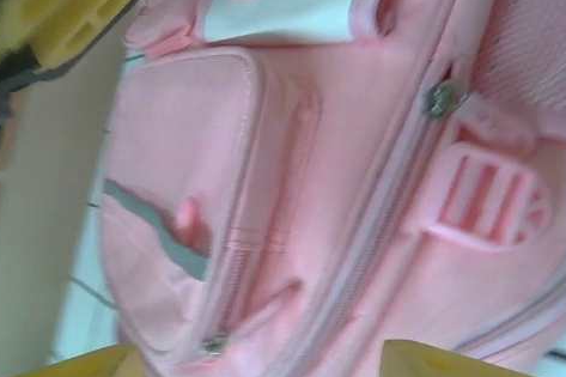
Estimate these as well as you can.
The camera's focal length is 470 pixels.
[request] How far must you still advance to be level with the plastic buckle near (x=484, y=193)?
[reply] 2.8 inches.
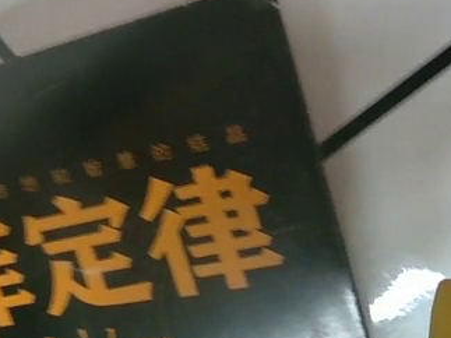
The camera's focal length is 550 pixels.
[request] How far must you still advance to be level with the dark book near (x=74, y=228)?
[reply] 1.2 inches.
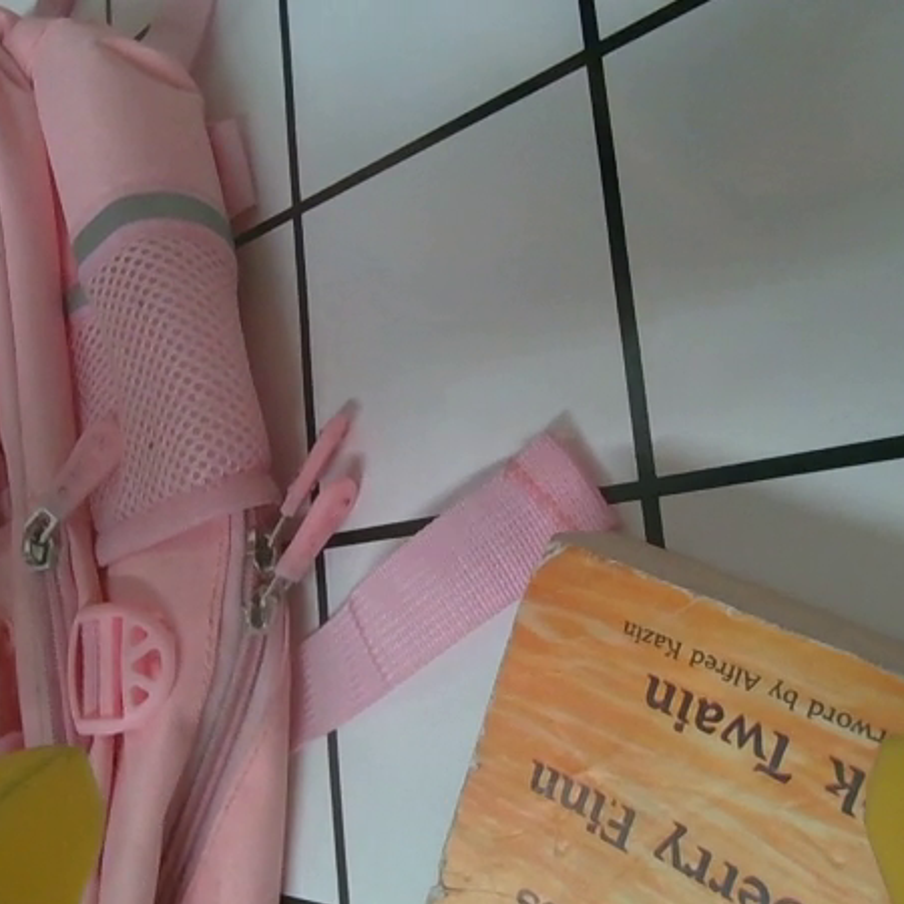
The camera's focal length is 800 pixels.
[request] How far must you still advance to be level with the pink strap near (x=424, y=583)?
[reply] 4.0 inches.
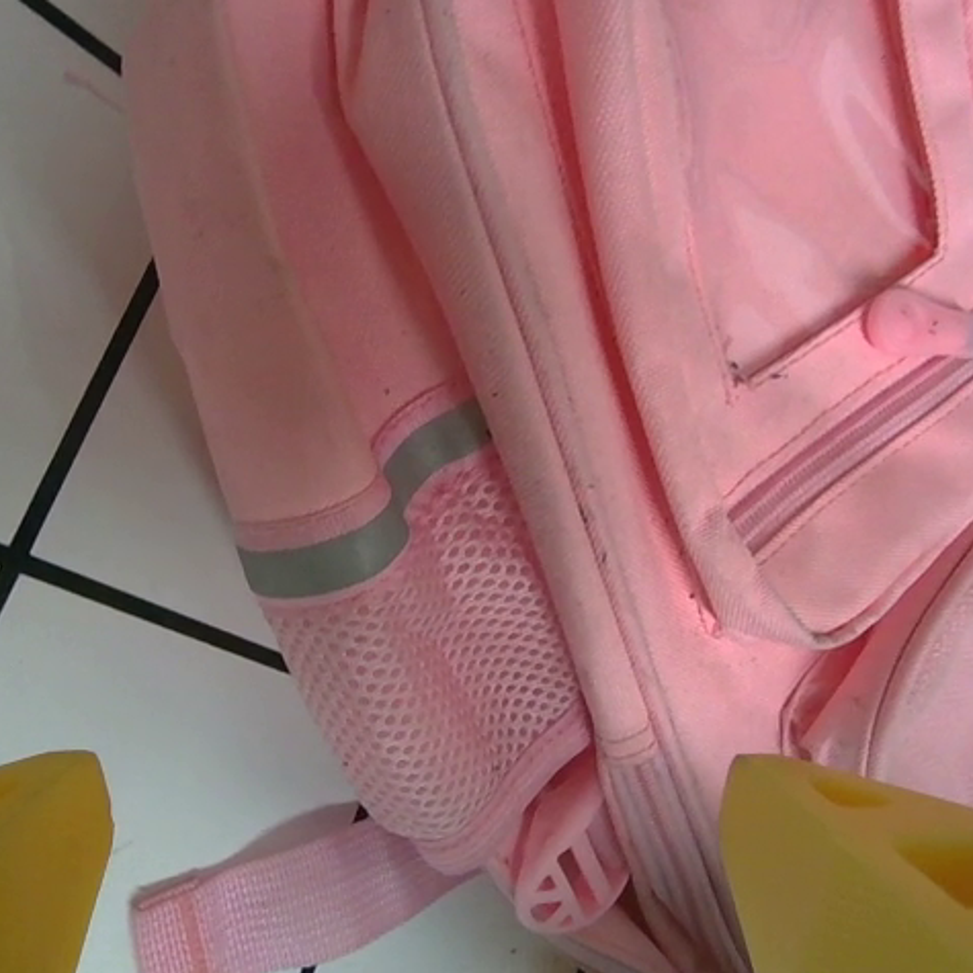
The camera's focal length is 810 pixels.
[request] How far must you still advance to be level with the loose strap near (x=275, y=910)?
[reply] 2.1 inches.
